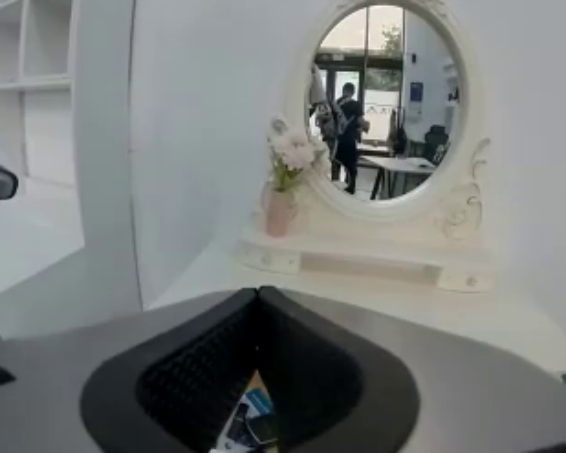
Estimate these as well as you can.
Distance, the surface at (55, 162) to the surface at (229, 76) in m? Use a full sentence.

The actual distance between the surface at (55, 162) and the surface at (229, 76) is close to 0.907 meters.

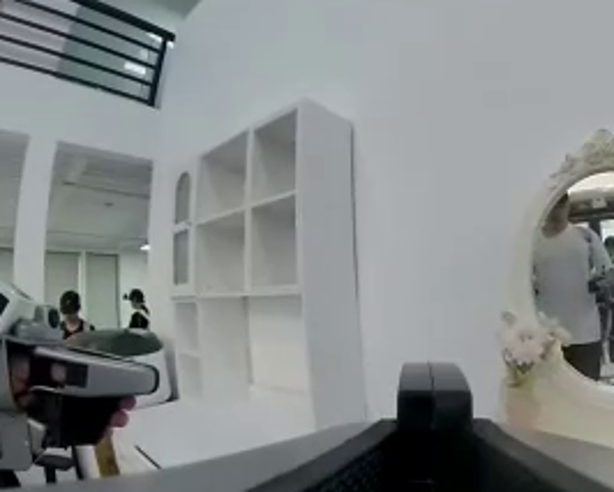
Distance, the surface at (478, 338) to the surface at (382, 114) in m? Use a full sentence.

The actual distance between the surface at (478, 338) and the surface at (382, 114) is close to 0.833 meters.

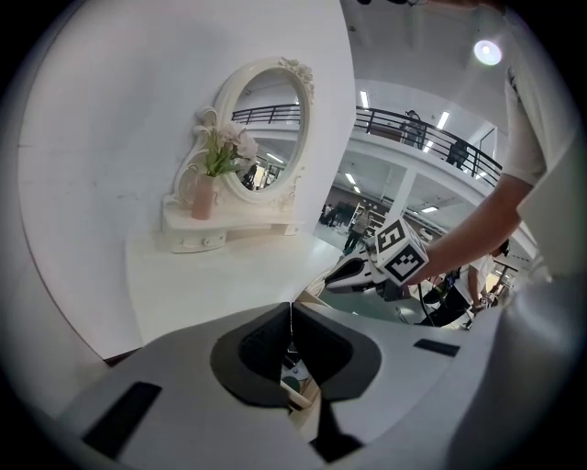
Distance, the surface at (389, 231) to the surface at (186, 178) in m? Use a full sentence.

The actual distance between the surface at (389, 231) and the surface at (186, 178) is close to 0.530 meters.

